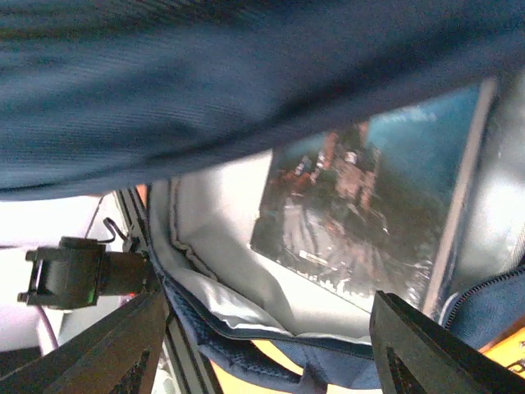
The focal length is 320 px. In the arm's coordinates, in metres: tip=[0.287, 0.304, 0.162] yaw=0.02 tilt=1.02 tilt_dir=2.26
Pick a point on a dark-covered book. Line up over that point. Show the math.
Dark-covered book: at (363, 201)
Going straight down, the gripper lands at: (408, 302)
Error right in the picture ≈ -0.019 m
Error up in the picture ≈ 0.056 m
Picture right, in the arm's axes = (cos(yaw), sin(yaw)) = (cos(0.02), sin(0.02)) = (1.000, 0.020)
Picture up, in the arm's axes = (-sin(yaw), cos(yaw)) = (-0.020, 1.000)
Move = error right · picture right + error up · picture up = -0.019 · (1.000, 0.020) + 0.056 · (-0.020, 1.000) = (-0.020, 0.056) m
Goal = tip + move = (0.287, 0.304) + (-0.020, 0.056) = (0.267, 0.360) m
Distance to move = √((-0.020)² + 0.056²) = 0.059 m
Lined up before moving (within 0.02 m)? 0.059 ≥ 0.02, so no
